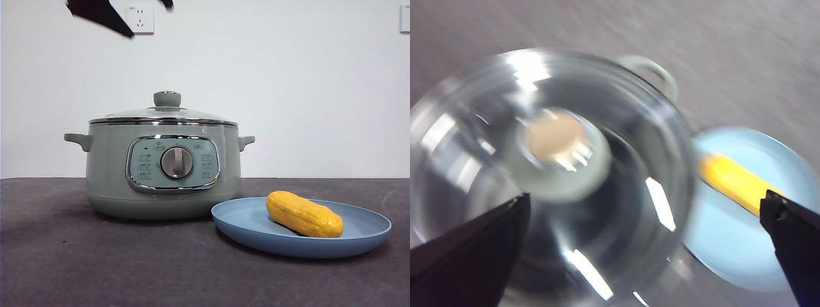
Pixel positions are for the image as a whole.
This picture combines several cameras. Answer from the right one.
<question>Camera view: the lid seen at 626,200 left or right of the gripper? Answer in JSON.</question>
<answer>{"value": "left"}</answer>
